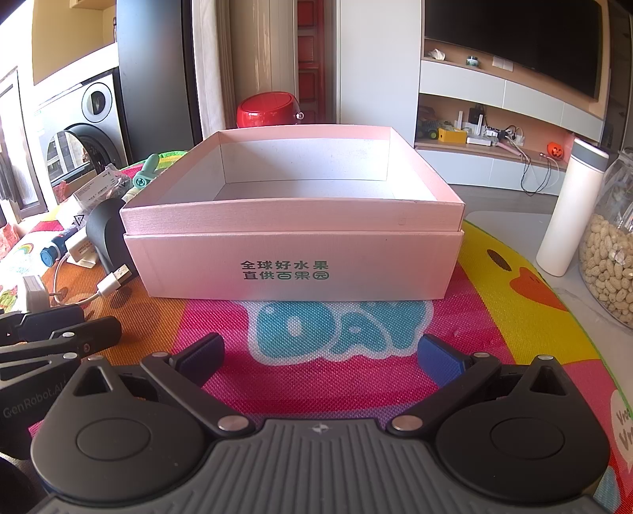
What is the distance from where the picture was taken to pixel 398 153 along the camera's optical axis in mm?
276

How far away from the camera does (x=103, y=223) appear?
192 mm

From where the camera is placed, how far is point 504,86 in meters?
1.30

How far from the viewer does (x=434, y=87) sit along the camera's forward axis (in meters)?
1.35

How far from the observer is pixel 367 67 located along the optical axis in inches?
50.62

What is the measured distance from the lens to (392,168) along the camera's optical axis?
0.31 m

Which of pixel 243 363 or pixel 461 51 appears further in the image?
pixel 461 51

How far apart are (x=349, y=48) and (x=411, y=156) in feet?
4.73

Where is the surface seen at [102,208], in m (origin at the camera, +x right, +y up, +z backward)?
(-0.184, 0.049, -0.195)

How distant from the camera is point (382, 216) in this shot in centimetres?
14.7

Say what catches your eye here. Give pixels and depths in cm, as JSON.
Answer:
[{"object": "pink box", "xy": [293, 237], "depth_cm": 15.3}]

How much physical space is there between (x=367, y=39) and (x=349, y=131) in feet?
4.51

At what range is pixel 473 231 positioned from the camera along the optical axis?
0.26 metres

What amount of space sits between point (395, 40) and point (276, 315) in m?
1.63

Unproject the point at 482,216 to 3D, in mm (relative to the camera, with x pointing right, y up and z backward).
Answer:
(329, 103, -529)

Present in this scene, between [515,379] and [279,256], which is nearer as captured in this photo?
[515,379]

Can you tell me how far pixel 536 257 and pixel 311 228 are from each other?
0.47 m
